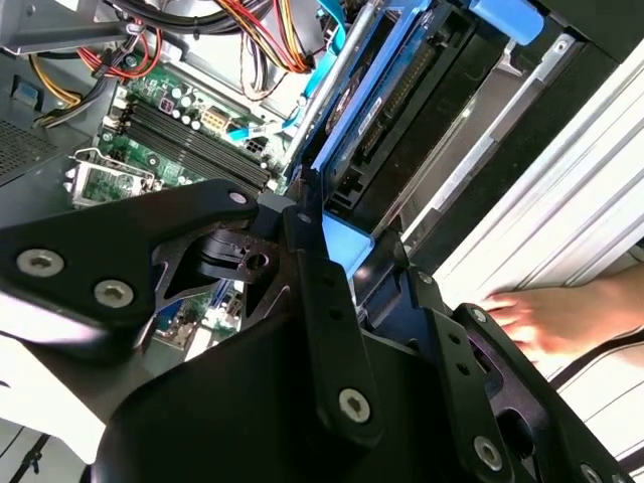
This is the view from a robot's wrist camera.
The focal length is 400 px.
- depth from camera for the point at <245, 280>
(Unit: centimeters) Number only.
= 11.2
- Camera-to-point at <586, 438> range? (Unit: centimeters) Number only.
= 8.8
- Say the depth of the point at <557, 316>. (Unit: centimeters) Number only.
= 41.0
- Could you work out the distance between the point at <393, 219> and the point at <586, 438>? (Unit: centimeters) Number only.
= 8.9
